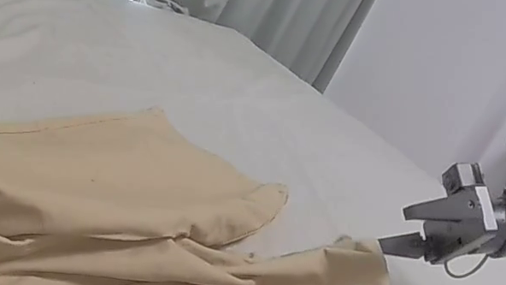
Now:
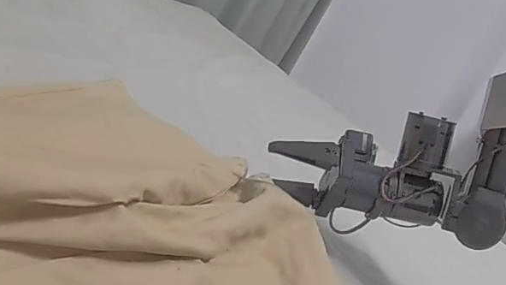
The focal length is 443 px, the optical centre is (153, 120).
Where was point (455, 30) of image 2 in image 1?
[491, 44]
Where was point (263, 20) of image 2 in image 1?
[296, 39]
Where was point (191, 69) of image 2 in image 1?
[228, 93]
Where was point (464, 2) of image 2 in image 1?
[498, 16]
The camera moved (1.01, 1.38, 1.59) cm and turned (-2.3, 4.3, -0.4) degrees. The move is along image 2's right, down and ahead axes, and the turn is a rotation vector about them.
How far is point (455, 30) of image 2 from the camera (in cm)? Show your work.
Match in image 1: (491, 44)
Lens distortion: too large to triangulate
Estimated depth ≈ 188.6 cm
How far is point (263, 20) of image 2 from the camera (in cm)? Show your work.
Match in image 1: (296, 39)
Lens distortion: too large to triangulate
Estimated depth ≈ 201.5 cm
